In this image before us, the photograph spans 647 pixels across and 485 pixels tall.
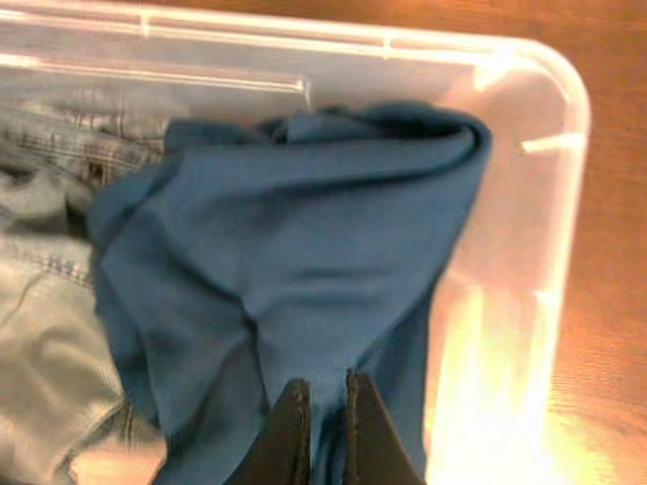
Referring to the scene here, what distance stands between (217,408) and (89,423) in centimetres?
8.0

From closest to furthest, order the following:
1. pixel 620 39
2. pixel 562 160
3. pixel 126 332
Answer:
pixel 562 160 → pixel 126 332 → pixel 620 39

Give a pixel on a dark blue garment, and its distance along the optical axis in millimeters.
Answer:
(303, 231), 207 millimeters

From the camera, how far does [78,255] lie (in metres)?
0.233

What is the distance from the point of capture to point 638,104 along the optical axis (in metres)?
0.295

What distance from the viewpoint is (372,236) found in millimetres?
205

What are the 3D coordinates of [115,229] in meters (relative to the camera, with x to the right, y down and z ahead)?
(-0.109, -0.007, 0.226)

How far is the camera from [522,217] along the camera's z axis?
0.602 ft

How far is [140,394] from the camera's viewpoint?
0.231 metres

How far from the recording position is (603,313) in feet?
1.012

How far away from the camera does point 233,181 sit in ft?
0.692

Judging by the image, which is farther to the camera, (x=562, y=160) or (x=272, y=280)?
(x=272, y=280)

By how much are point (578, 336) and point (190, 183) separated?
0.279m

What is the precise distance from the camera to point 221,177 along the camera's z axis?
0.693 feet

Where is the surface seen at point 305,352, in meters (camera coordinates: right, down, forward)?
(-0.009, 0.053, 0.211)

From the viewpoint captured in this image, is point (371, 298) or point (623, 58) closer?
point (371, 298)

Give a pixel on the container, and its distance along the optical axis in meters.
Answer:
[554,100], 0.162 meters

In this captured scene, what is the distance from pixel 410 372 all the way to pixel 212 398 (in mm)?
104

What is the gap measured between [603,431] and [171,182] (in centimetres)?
33.8
